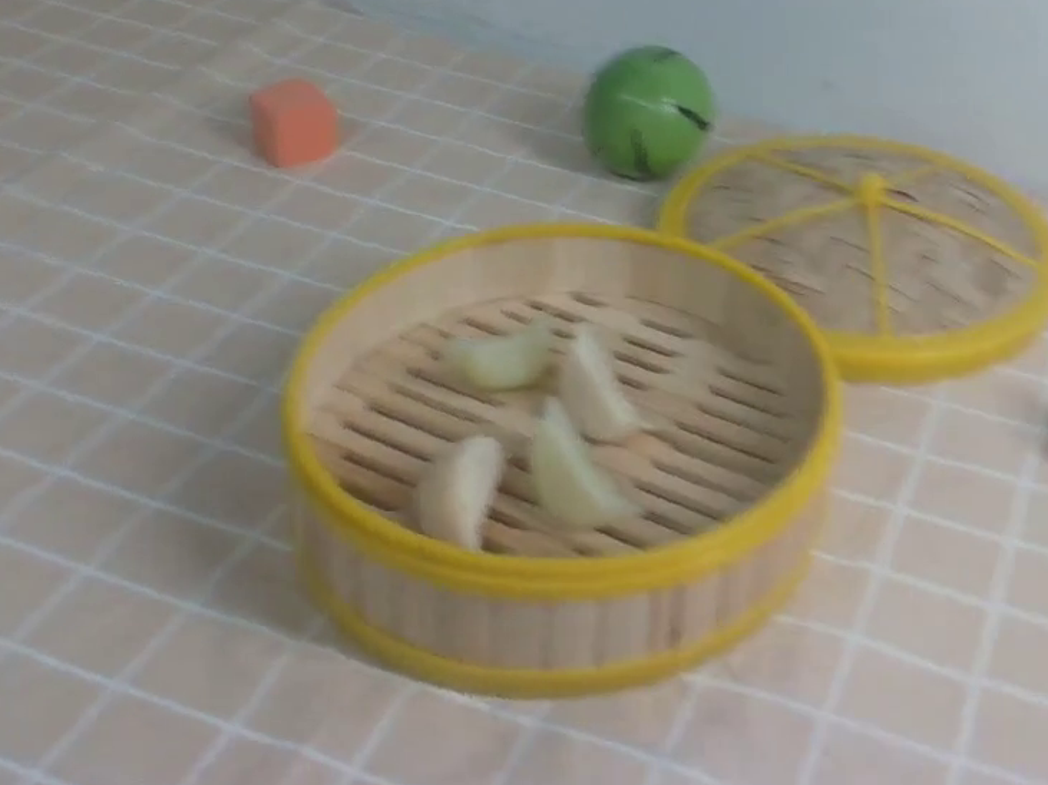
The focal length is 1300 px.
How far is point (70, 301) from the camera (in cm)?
65.1
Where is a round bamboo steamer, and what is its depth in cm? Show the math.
Pixel: (555, 613)
Edges: (294, 485), (838, 432)
Apparent size = √((838 - 294)² + (485 - 432)²) = 547 px
Real size ≈ 20.3 cm
Distance from the camera = focal length · real size / apparent size = 1300 · 20.3 / 547 = 48.2 cm
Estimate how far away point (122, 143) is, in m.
0.774
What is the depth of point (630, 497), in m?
0.500
